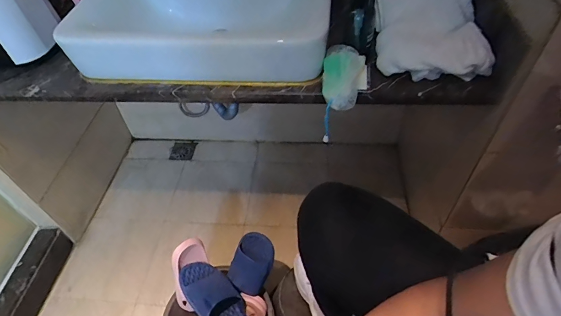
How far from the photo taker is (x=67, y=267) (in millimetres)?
1176

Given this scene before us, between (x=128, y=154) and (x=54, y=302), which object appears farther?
(x=128, y=154)

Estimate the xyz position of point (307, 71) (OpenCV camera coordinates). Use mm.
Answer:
(56, -180, 736)

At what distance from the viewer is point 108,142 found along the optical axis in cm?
140.5

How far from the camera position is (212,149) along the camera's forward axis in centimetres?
152.0

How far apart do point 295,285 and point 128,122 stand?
105.5cm

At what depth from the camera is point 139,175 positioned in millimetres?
1422

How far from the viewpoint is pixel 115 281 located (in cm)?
115.2

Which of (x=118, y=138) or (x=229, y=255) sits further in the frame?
(x=118, y=138)

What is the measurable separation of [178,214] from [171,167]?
22.0cm

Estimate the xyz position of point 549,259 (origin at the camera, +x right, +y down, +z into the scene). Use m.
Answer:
(0.196, 0.074, 0.257)

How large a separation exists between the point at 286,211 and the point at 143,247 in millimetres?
515

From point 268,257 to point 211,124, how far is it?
2.719 ft

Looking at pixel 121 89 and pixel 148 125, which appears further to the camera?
pixel 148 125

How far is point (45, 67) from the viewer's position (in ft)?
2.660

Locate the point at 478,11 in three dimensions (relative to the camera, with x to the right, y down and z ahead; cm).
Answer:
(41.5, -30.7, 74.0)

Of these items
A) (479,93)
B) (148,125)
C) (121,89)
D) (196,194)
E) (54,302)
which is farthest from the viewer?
(148,125)

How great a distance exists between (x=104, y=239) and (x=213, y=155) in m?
0.514

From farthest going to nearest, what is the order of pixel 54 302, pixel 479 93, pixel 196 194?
1. pixel 196 194
2. pixel 54 302
3. pixel 479 93

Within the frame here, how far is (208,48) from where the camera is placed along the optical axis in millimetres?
789

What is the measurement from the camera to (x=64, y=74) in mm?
780

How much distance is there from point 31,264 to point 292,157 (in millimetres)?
932

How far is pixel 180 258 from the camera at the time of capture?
2.762 ft
